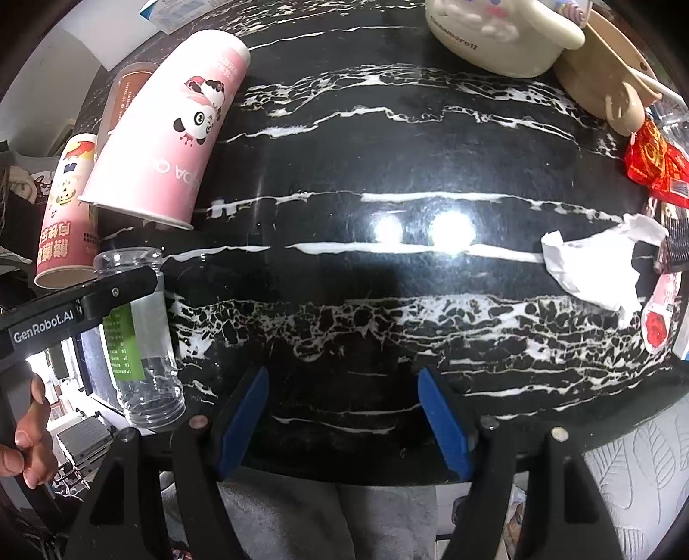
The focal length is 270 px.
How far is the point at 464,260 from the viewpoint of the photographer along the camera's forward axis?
140mm

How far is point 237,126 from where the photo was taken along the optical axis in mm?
155

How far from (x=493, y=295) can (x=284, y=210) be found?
0.451 ft

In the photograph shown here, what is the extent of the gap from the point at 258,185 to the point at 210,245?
0.178 feet

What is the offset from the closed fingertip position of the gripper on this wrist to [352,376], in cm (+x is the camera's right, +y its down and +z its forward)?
(0.5, 1.3, 3.2)

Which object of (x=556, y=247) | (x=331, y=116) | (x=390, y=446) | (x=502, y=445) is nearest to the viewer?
(x=502, y=445)

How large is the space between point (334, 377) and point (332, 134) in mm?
155

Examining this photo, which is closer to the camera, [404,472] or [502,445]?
[502,445]

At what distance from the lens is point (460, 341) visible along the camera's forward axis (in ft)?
0.48

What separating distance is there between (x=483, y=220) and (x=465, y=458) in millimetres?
127

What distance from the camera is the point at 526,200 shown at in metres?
0.13

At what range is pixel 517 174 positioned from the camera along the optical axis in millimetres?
126

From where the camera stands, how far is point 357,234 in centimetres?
15.0

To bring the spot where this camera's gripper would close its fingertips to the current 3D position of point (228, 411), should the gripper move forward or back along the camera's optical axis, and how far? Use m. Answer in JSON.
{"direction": "back", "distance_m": 0.047}

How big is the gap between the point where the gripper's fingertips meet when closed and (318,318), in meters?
0.04

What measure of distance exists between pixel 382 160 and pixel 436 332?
0.11 metres

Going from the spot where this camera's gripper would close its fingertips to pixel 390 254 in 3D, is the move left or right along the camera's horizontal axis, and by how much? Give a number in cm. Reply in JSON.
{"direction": "right", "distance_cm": 2.6}

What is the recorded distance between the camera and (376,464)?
0.549 ft

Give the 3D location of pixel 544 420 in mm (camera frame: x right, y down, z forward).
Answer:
(152, 92, 139)

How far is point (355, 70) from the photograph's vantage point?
0.14 metres

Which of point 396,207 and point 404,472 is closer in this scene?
point 396,207

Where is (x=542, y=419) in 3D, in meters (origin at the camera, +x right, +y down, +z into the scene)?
(0.150, 0.091, 0.140)

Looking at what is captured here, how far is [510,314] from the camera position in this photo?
5.43 inches

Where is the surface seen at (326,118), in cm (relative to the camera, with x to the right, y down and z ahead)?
(-1.1, -11.7, 14.4)

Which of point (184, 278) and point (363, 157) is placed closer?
point (363, 157)

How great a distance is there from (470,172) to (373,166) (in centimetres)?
5.9

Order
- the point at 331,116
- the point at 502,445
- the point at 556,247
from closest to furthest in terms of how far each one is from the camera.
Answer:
the point at 502,445 → the point at 556,247 → the point at 331,116
